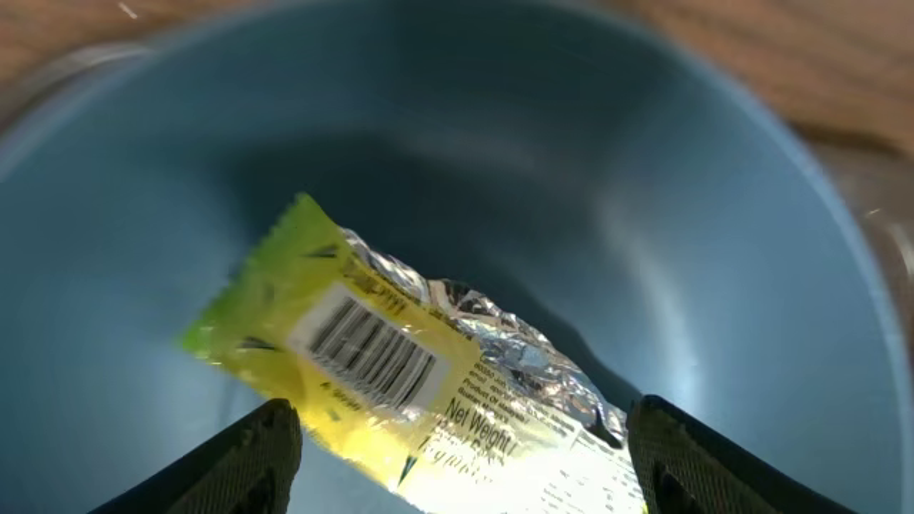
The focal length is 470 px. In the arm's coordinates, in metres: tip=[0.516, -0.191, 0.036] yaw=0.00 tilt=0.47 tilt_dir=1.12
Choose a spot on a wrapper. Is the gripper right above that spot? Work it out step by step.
Wrapper: pixel (430, 386)
Going straight down, the gripper lands at: (449, 410)
Offset right in the image ≈ -0.005 m
Offset up in the image ≈ 0.005 m
Image right, in the arm's axes = (cos(yaw), sin(yaw)) = (cos(0.00), sin(0.00)) = (1.000, 0.000)
Image up, in the arm's axes = (-sin(yaw), cos(yaw)) = (0.000, 1.000)
Move = offset right × image right + offset up × image up = -0.005 × (1.000, 0.000) + 0.005 × (0.000, 1.000) = (-0.005, 0.005) m
Goal = tip + move = (0.516, -0.191) + (-0.005, 0.005) = (0.511, -0.186) m
Distance to move = √((-0.005)² + 0.005²) = 0.007 m
Lined up (within 0.02 m)? 0.007 < 0.02, so yes
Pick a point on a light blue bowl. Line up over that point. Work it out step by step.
Light blue bowl: pixel (503, 133)
Going straight down, the gripper lands at: (449, 410)
Offset right in the image ≈ 0.020 m
Offset up in the image ≈ 0.067 m
Image right, in the arm's axes = (cos(yaw), sin(yaw)) = (cos(0.00), sin(0.00)) = (1.000, 0.000)
Image up, in the arm's axes = (-sin(yaw), cos(yaw)) = (0.000, 1.000)
Move = offset right × image right + offset up × image up = 0.020 × (1.000, 0.000) + 0.067 × (0.000, 1.000) = (0.020, 0.067) m
Goal = tip + move = (0.516, -0.191) + (0.020, 0.067) = (0.536, -0.124) m
Distance to move = √(0.020² + 0.067²) = 0.070 m
Lined up already (within 0.02 m)? 0.070 ≥ 0.02, so no
